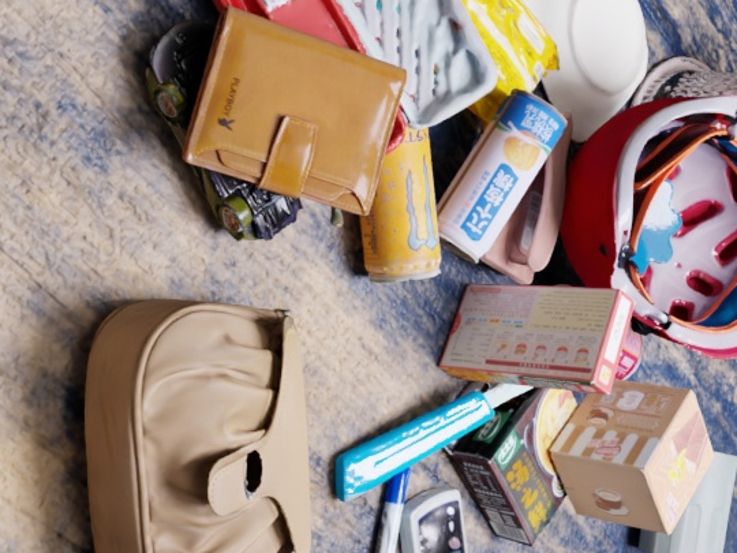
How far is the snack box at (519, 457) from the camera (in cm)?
104.6
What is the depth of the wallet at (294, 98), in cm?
81.9
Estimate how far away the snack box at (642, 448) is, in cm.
104.9
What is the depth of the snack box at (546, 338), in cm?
97.7
